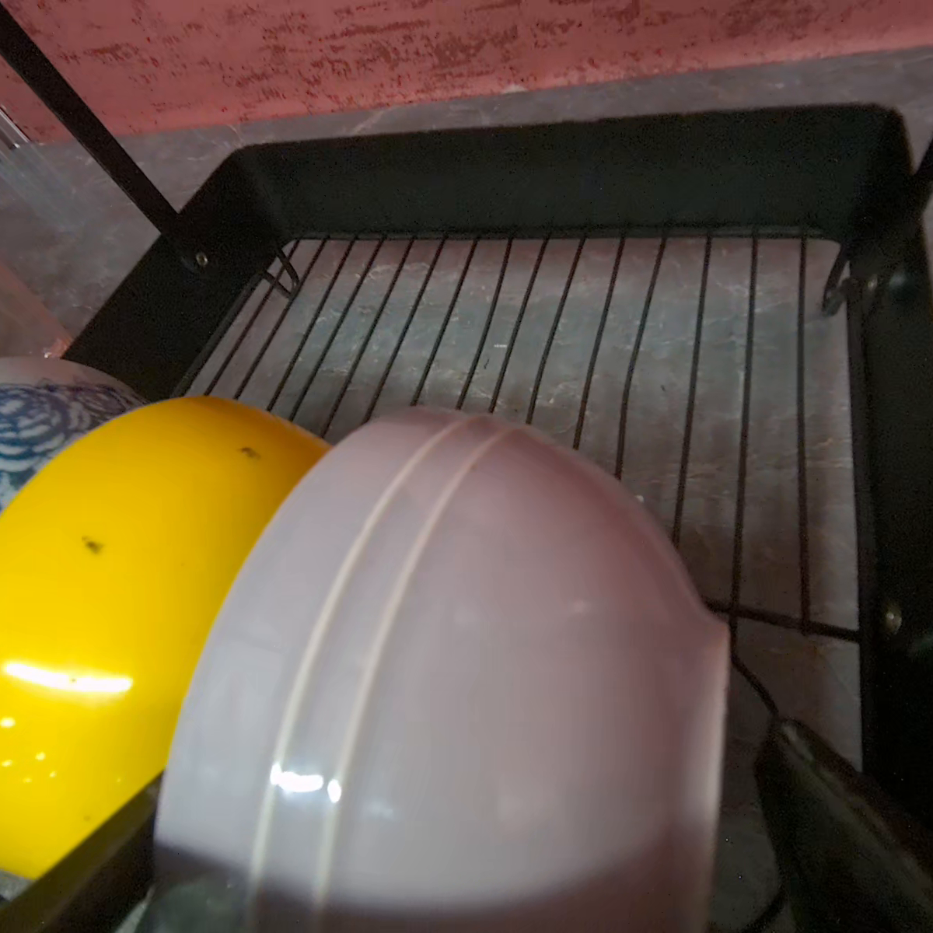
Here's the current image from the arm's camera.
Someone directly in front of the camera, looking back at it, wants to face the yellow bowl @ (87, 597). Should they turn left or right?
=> right
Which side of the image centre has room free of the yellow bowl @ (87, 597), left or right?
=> right
